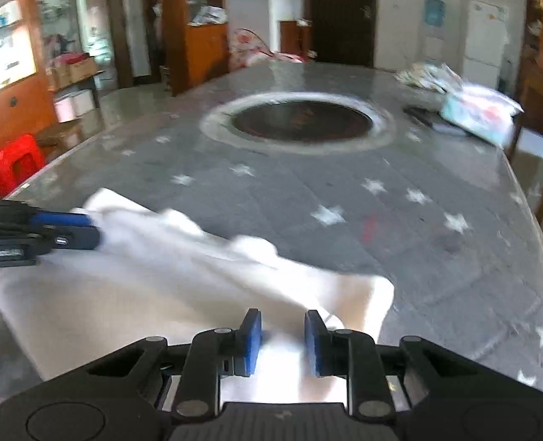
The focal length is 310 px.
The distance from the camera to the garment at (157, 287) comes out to 0.18 m.
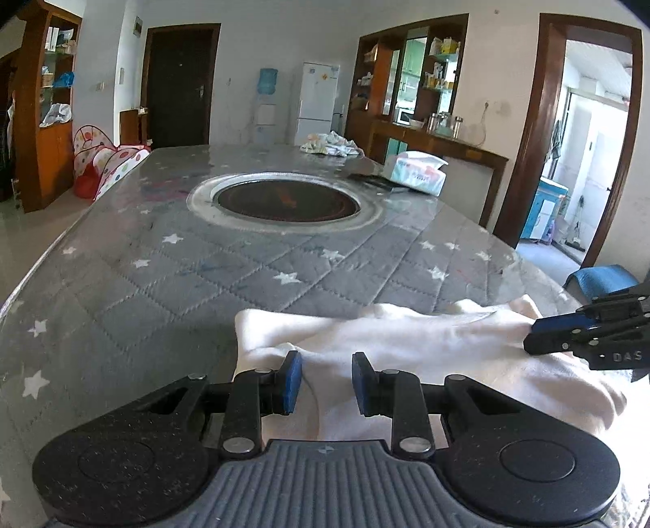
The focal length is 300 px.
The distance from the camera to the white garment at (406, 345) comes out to 0.19 m.
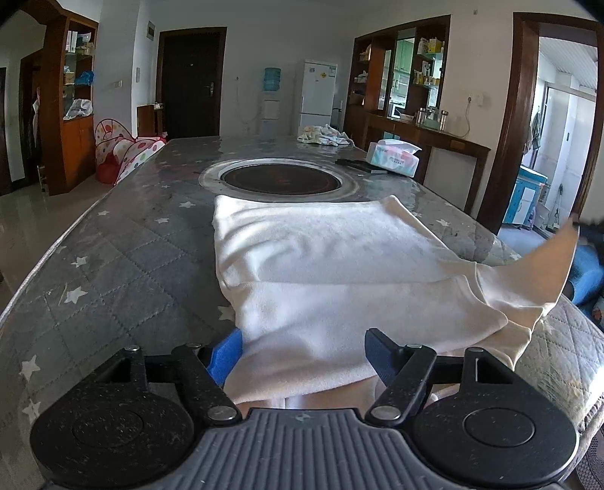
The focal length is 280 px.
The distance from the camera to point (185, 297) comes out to 0.22 m.
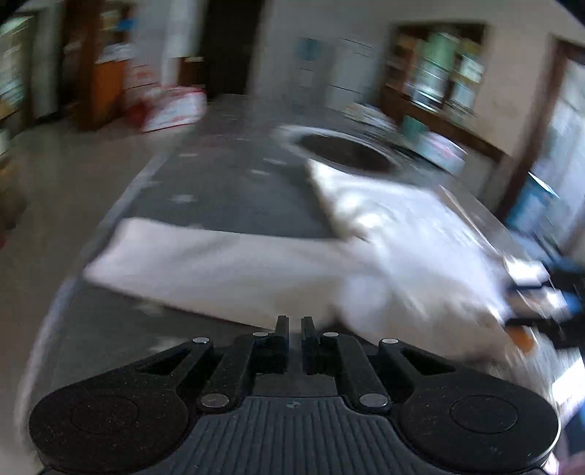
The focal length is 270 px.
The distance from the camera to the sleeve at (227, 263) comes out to 0.22 m.
